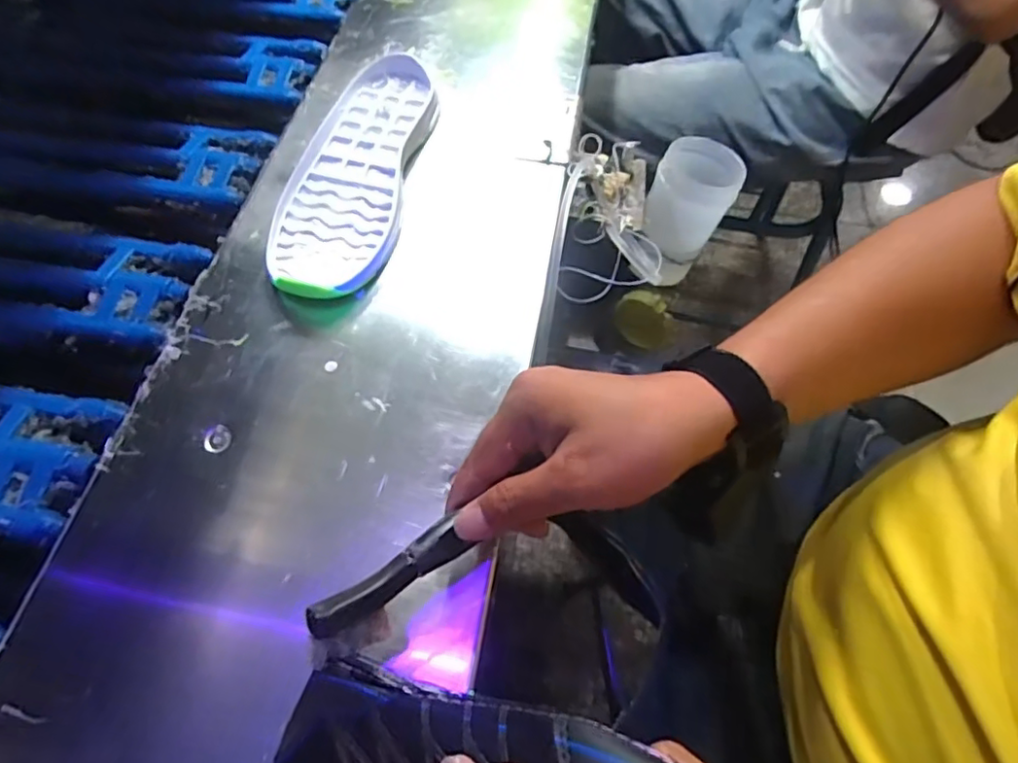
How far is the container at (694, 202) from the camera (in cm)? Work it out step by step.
Opposite edges: (733, 152), (652, 283)
Actual size ~ 14.4 cm
Size in the image = sqrt((733 - 652)**2 + (283 - 152)**2) = 154 px
Focal length ~ 600 px
Depth = focal length * actual size / size in the image = 600 * 14.4 / 154 = 56.1 cm
